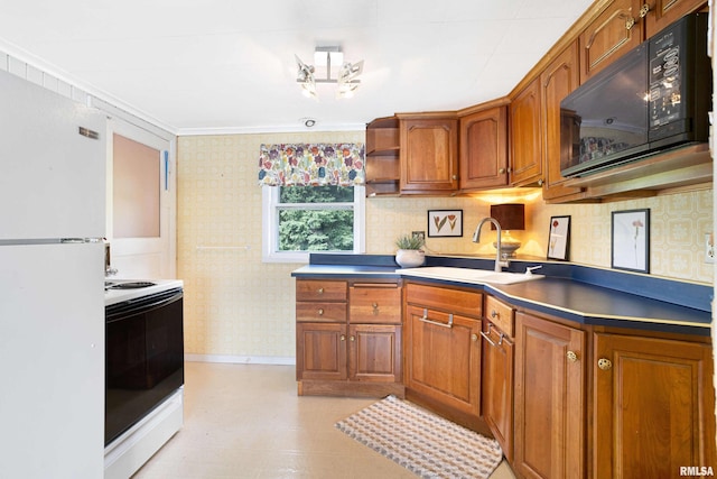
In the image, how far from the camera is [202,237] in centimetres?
316

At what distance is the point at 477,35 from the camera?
5.47ft

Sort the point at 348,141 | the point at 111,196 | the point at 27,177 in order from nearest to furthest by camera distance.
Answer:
the point at 27,177, the point at 111,196, the point at 348,141

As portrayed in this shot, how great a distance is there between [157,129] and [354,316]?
7.84ft

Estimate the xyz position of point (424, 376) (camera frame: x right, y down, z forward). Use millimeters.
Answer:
(446, 929, 2244)

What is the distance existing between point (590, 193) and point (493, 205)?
3.55 ft

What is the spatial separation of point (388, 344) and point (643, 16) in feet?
7.08

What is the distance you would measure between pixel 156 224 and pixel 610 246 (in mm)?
3362

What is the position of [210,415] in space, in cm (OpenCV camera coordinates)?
(-99, 118, 221)

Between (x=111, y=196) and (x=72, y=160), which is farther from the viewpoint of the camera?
(x=111, y=196)

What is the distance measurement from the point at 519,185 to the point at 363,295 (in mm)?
1313

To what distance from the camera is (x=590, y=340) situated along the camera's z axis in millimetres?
1187

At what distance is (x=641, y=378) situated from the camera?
1.11 metres

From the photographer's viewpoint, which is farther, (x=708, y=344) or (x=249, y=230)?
(x=249, y=230)

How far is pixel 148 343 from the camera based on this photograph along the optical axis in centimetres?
174

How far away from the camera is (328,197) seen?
314 centimetres

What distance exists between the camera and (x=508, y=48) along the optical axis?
178 centimetres

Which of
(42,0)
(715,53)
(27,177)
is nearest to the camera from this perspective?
(715,53)

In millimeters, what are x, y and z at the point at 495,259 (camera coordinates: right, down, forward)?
(997, 147, 2398)

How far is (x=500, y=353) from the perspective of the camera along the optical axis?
173 centimetres

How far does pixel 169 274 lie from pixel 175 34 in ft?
6.95

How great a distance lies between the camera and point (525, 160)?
2.11 meters

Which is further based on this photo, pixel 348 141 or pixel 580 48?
pixel 348 141
